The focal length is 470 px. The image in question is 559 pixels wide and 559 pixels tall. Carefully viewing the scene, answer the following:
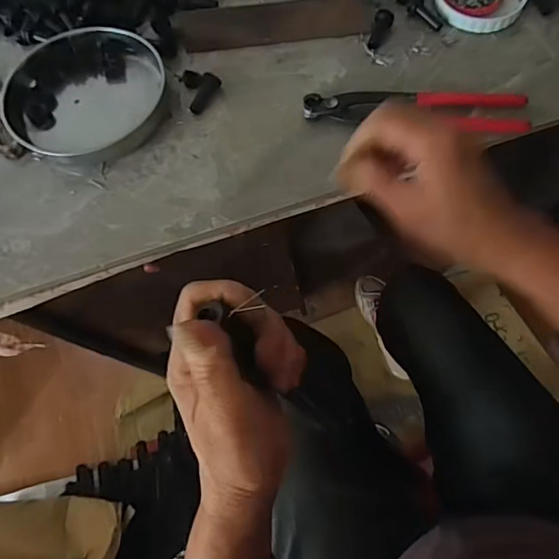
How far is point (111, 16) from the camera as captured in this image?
19.07 inches

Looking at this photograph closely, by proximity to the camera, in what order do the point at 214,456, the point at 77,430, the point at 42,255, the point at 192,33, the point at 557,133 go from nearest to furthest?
the point at 214,456 < the point at 42,255 < the point at 192,33 < the point at 557,133 < the point at 77,430

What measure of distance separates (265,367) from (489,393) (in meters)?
0.316

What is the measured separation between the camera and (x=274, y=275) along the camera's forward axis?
733 mm

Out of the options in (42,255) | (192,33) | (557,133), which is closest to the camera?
(42,255)

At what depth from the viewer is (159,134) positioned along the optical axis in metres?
0.441

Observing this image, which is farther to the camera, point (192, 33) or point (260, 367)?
point (192, 33)

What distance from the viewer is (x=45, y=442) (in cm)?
118.5

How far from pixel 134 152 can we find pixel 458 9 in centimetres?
34.0

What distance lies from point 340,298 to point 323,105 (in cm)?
76.8

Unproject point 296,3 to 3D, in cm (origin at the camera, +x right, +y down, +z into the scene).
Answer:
(1.8, -27.8, 46.2)

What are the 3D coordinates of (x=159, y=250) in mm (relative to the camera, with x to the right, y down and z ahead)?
(-98, -25, 409)

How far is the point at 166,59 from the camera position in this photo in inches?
18.51

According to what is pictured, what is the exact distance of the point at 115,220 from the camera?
41.5cm

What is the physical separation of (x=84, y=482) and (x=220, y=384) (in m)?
1.018

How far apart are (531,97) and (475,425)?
334 millimetres

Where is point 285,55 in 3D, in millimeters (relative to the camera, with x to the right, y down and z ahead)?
(7, -222, 457)

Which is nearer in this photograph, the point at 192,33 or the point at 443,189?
the point at 443,189

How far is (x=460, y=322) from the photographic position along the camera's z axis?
0.522 m

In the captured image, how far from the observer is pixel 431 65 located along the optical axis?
17.00 inches

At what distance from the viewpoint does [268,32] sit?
0.467m

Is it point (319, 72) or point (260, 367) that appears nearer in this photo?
point (260, 367)

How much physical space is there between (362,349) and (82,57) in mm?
864
